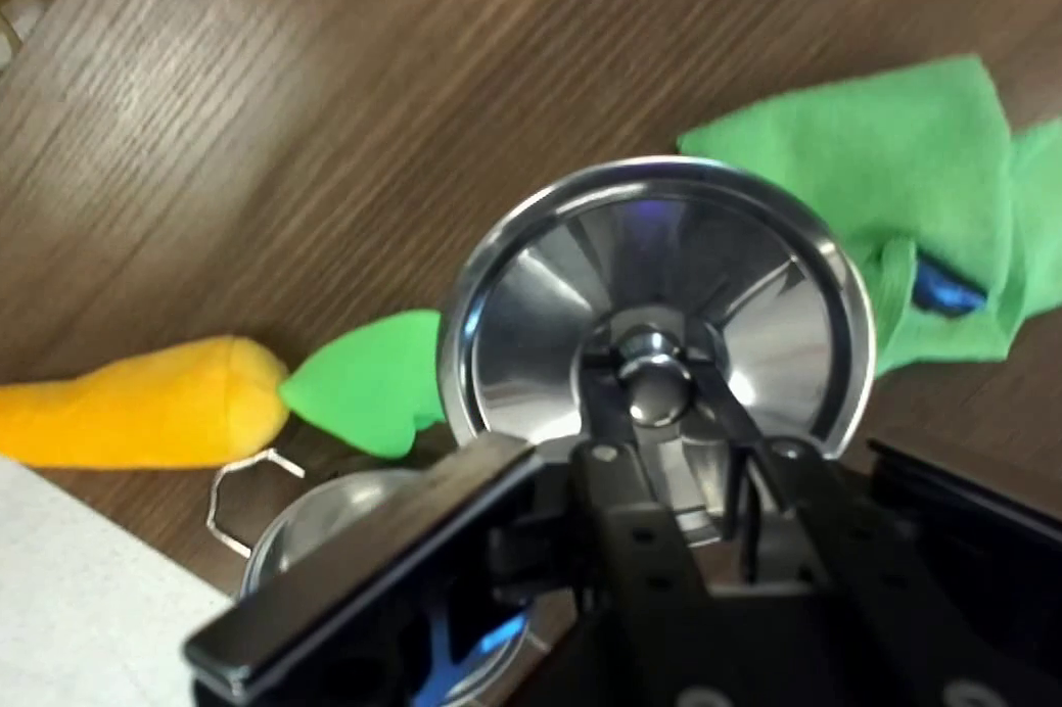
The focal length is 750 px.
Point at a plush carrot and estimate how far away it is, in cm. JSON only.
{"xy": [173, 409], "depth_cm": 22.4}
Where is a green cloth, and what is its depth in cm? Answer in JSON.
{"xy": [890, 146], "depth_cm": 23.9}
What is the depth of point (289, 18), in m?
0.230
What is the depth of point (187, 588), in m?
1.057
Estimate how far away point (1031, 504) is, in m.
0.108
